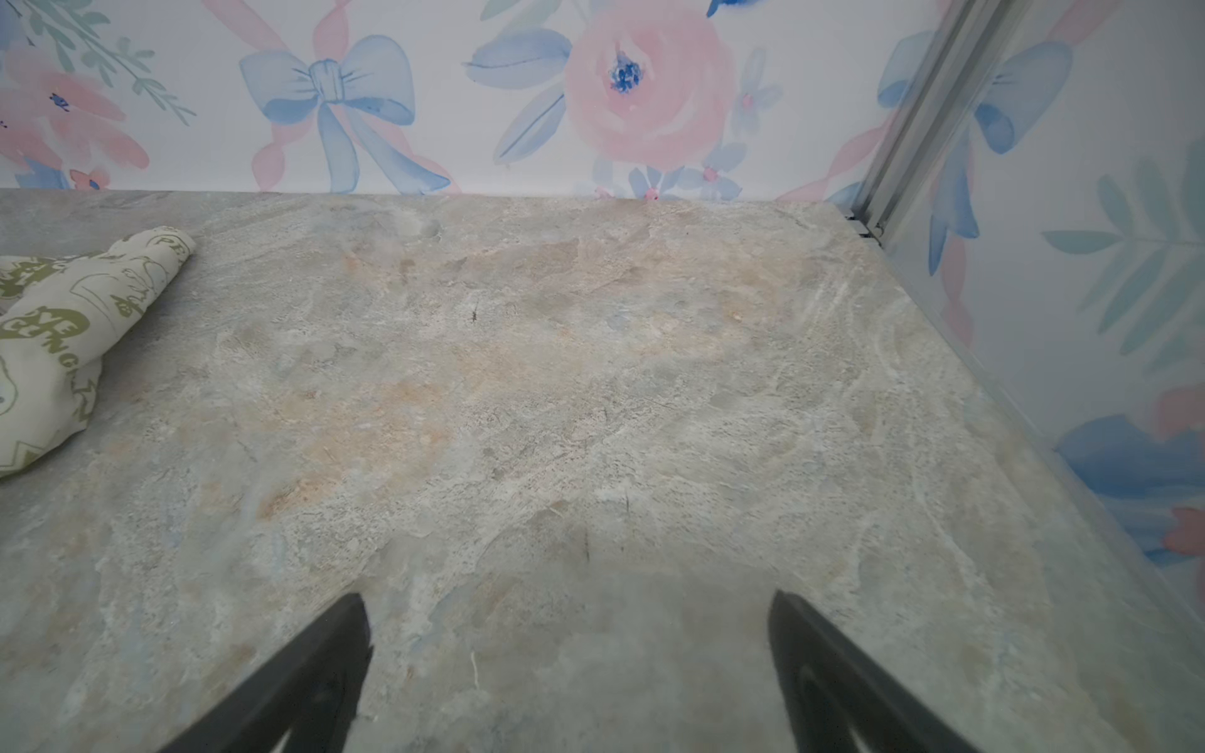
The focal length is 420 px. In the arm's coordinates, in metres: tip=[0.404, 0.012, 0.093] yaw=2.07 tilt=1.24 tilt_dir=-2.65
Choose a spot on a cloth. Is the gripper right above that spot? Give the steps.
Cloth: pixel (73, 302)
Going straight down, the gripper lands at: (562, 692)
Error right in the picture ≈ -0.262 m
Error up in the picture ≈ 0.157 m
Picture right, in the arm's axes = (cos(yaw), sin(yaw)) = (cos(2.07), sin(2.07)) = (-0.479, 0.878)
Picture up, in the arm's axes = (-sin(yaw), cos(yaw)) = (-0.878, -0.479)
Move = error right × picture right + error up × picture up = -0.262 × (-0.479, 0.878) + 0.157 × (-0.878, -0.479) = (-0.012, -0.305) m
New position = tip + move = (0.404, 0.012) + (-0.012, -0.305) = (0.392, -0.293) m
Distance to move = √((-0.012)² + (-0.305)²) = 0.305 m
Lined up (within 0.02 m)? 0.305 ≥ 0.02, so no
